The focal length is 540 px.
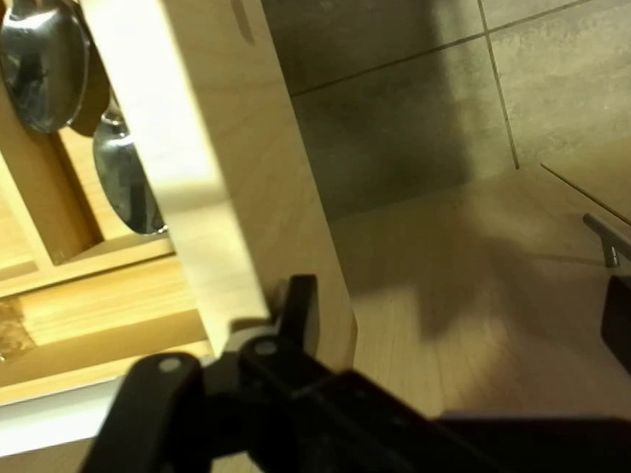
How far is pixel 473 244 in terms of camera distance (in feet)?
1.83

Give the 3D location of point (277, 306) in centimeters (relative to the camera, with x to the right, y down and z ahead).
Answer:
(-1.0, 1.9, 14.9)

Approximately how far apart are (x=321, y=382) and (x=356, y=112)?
2.786 feet

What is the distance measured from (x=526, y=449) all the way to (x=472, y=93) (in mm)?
862

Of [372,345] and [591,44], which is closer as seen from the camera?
[372,345]

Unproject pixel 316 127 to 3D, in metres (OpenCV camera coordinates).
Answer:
(0.003, -0.188, 0.926)

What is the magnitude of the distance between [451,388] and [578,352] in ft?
0.27

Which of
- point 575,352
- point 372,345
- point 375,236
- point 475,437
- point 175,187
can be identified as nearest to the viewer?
point 475,437

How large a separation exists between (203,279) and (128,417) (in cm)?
5.0

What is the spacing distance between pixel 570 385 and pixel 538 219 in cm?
30.0

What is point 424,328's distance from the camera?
418 mm

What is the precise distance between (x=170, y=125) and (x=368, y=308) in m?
0.38

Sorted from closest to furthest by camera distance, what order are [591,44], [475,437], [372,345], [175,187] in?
[475,437], [175,187], [372,345], [591,44]

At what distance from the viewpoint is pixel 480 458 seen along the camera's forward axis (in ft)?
0.24

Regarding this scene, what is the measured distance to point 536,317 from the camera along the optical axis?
0.38m

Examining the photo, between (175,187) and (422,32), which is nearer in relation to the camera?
(175,187)

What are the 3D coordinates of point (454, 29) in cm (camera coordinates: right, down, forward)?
(22.4, -33.4, 84.9)

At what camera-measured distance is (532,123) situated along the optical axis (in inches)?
34.30

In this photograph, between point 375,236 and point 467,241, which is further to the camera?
point 375,236

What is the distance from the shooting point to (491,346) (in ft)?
1.19

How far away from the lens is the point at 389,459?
77mm

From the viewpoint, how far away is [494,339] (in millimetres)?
369

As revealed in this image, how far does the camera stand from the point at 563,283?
40.9 cm
